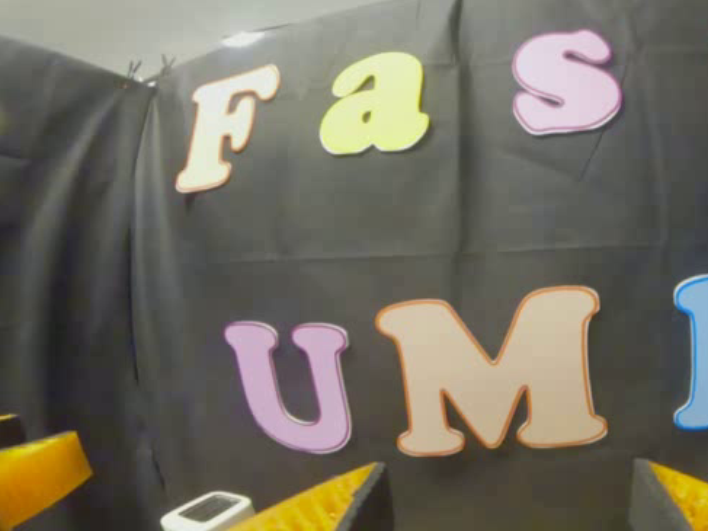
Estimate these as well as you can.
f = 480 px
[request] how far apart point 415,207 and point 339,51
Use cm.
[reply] Looks like 44.2 centimetres.
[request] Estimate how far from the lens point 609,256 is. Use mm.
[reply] Approximately 649 millimetres.
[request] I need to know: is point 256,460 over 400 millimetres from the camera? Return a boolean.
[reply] true
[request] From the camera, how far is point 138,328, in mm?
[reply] It's 1055 millimetres away.
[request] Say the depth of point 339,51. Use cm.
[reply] It's roughly 90.3 centimetres from the lens.
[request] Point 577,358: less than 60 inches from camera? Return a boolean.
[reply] true
